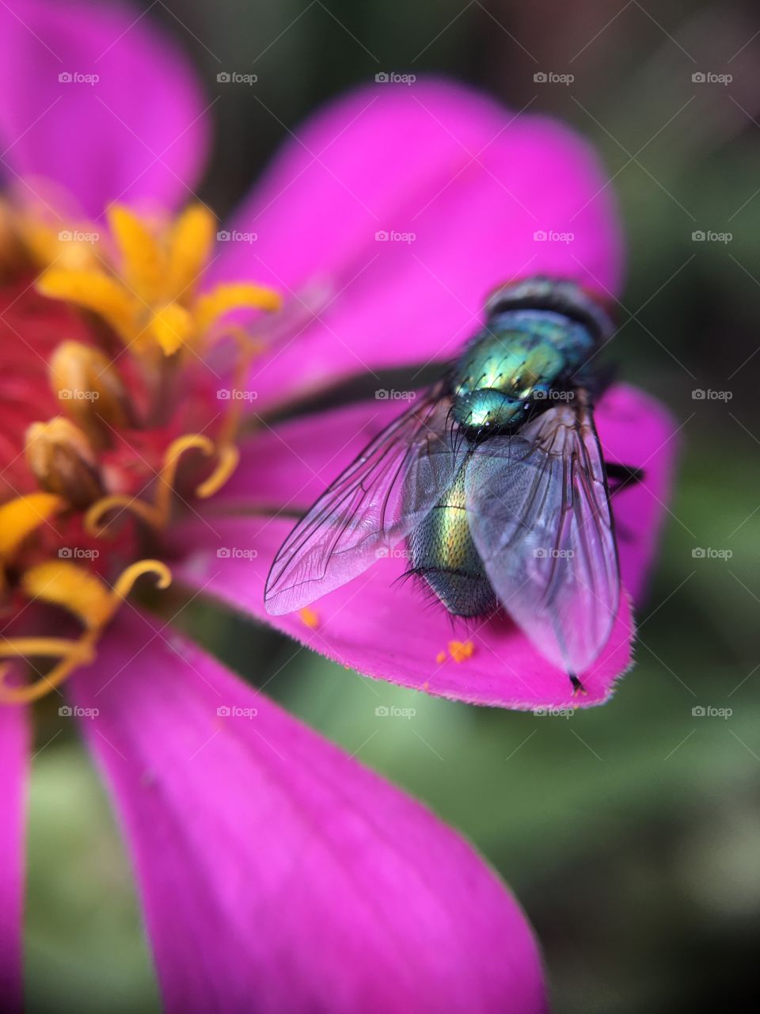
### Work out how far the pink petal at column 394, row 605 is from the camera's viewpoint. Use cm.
Approximately 3.8 centimetres

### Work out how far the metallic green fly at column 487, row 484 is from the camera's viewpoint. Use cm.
Approximately 3.6 centimetres

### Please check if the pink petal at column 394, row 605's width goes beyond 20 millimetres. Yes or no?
No

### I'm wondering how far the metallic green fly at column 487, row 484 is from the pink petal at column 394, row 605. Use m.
Approximately 0.004 metres

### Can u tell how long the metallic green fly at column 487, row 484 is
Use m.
Approximately 0.011 metres

